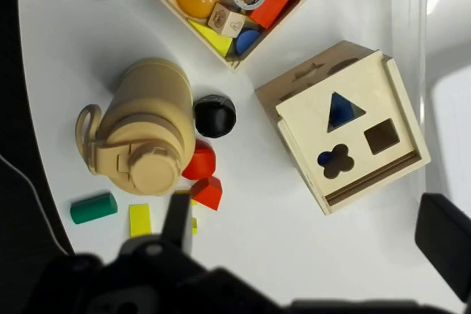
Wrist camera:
### check: width of the wooden shape-sorter cube < 65 mm? True or false?
False.

### How far from the camera would you say the wooden shape-sorter cube is?
487 mm.

### Range to the bottle?
413 mm.

